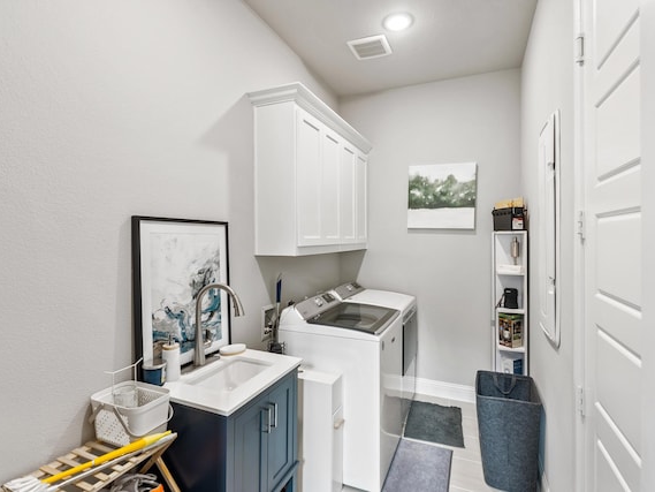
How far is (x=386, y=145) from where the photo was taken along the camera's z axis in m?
3.31

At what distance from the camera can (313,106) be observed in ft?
7.24

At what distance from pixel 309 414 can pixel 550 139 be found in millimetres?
1859

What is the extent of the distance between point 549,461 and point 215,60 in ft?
9.02

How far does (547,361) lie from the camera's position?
1.75 meters

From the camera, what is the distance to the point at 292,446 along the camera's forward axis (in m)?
1.66

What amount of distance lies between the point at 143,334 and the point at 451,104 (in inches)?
119

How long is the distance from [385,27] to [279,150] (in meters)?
1.16

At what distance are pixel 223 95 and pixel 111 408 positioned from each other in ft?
5.23

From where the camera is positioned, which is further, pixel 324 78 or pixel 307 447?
pixel 324 78

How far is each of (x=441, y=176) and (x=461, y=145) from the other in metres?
0.32

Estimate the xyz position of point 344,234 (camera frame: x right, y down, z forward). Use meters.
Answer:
(0.15, -0.10, 2.81)

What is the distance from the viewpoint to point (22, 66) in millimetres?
1078

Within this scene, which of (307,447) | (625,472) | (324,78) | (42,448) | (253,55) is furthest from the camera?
(324,78)

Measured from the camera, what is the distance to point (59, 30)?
1.17 m

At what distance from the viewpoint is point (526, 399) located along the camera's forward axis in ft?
7.28

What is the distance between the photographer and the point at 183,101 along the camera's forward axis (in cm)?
165

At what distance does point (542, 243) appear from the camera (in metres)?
1.85

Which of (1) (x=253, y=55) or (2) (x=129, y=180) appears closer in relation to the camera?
(2) (x=129, y=180)

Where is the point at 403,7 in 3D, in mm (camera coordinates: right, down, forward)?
(476, -1487, 2091)

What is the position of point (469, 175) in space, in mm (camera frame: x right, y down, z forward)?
(1271, -629, 2989)

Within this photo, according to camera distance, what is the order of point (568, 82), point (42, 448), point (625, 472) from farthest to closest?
1. point (568, 82)
2. point (42, 448)
3. point (625, 472)

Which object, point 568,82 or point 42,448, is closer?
point 42,448
